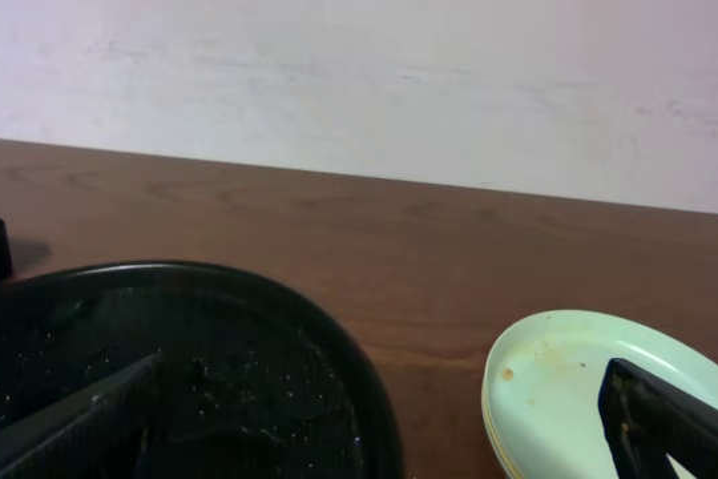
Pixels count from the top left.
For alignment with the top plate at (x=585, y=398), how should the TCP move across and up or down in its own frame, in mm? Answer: right 140, down 153
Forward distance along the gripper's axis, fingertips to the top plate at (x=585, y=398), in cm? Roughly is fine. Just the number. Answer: 15
